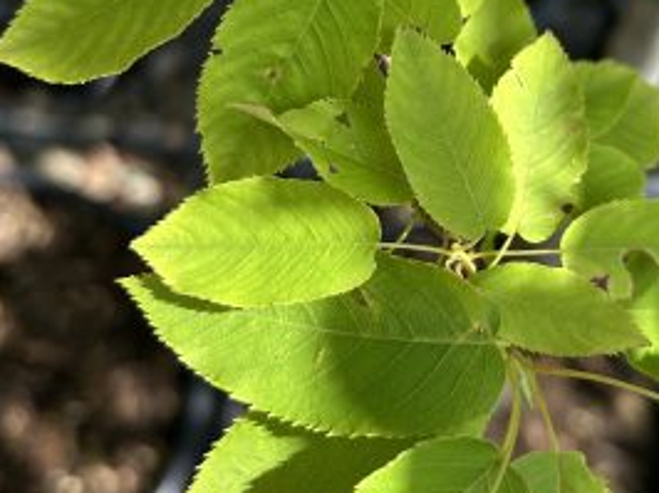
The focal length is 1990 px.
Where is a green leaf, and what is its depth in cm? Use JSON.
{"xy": [345, 353], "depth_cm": 39.1}
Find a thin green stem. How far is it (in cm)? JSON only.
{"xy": [504, 447], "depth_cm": 39.9}
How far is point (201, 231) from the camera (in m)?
0.384
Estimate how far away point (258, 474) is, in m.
0.399
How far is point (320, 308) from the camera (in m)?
0.391
